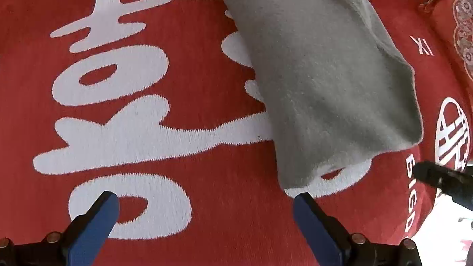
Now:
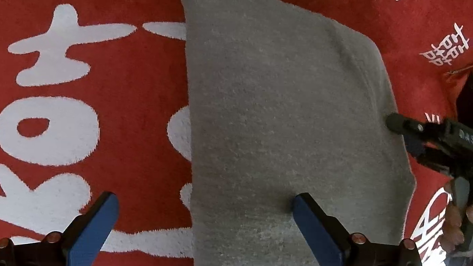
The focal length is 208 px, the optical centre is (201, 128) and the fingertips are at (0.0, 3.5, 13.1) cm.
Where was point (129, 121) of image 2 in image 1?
[190, 48]
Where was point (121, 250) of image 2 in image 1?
[205, 148]
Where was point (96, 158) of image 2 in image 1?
[168, 78]
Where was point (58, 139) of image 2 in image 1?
[129, 74]
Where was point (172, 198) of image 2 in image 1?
[240, 92]
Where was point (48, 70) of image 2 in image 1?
[104, 35]
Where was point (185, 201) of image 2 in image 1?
[250, 93]
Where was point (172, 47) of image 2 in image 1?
[206, 4]
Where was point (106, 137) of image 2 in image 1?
[174, 62]
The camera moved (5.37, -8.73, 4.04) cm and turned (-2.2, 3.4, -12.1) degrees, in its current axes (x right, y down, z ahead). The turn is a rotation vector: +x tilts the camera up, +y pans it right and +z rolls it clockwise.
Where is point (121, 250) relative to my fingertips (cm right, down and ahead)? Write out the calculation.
Same point in image 1: (205, 148)
Lens distortion: too large to triangulate
Depth by eye ~ 13.6 cm
Right of the camera ~ -6.4 cm
Down from the camera ~ 9.8 cm
From the fingertips = (right, down, depth) - fingertips = (-6.4, 9.8, 13.6) - (0.0, 3.5, 13.1) = (-6.4, 6.3, 0.5) cm
Between the fingers? no
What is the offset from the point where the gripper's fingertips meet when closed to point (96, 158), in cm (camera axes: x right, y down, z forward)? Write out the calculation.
Same point in image 1: (168, 78)
Lens distortion: large, but it mostly cancels out here
Corrected for the turn = (168, 78) rotated by (2.2, -3.4, 12.1) degrees = (167, 62)
Shift in y = 62 - 158 = -96 px
Pixels from centre = 62 - 128 = -66 px
Depth = (focal length * move down - pixels from centre * move ahead) / shift = (208 * (-8.73) - (-66) * 4.04) / (-96) = (-1815.84 - (-266.64)) / (-96) = -1549.2 / (-96) = 16.1 cm
Right of the camera ~ -9.1 cm
Down from the camera ~ 2.6 cm
From the fingertips = (right, down, depth) - fingertips = (-9.1, 2.6, 16.1) - (0.0, 3.5, 13.1) = (-9.1, -0.9, 3.0) cm
Between the fingers? no
